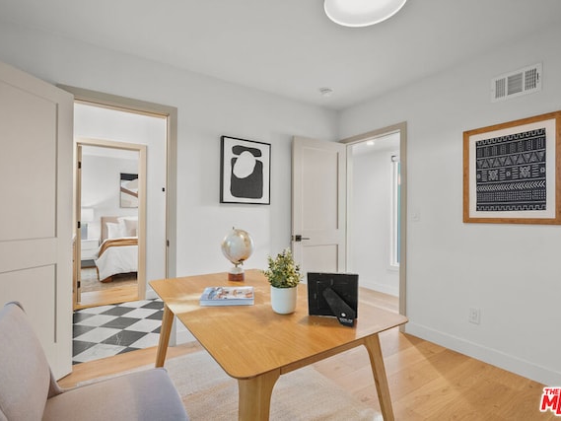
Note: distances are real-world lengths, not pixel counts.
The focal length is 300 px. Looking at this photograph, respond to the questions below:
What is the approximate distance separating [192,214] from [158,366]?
4.23ft

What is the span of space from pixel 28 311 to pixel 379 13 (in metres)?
2.73

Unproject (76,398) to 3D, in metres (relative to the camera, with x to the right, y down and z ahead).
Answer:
(-0.76, 0.70, 1.09)

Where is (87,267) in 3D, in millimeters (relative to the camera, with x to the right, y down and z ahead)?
(-3797, 1123, 5730)

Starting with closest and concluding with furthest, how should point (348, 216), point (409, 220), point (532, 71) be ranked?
1. point (532, 71)
2. point (409, 220)
3. point (348, 216)

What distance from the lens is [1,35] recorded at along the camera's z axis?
1953mm

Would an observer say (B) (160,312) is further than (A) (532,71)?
Yes

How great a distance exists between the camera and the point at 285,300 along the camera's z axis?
1251 mm

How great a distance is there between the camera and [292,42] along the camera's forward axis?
2.27 metres

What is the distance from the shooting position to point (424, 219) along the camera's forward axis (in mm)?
2897

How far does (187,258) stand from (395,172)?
3.36m

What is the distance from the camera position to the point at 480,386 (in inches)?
82.7

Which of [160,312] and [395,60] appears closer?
[395,60]

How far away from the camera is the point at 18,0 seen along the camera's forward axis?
5.84 feet

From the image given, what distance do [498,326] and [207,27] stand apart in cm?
314

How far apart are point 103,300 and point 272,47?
3662 millimetres

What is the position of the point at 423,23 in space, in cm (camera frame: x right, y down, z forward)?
(96, -126, 203)

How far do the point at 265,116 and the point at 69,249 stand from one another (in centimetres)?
218

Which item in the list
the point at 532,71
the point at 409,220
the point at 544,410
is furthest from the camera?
the point at 409,220

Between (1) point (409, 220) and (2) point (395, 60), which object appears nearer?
(2) point (395, 60)

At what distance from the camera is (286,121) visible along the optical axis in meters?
3.37

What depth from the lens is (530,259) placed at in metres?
2.23

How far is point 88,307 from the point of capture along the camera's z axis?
3.56 metres
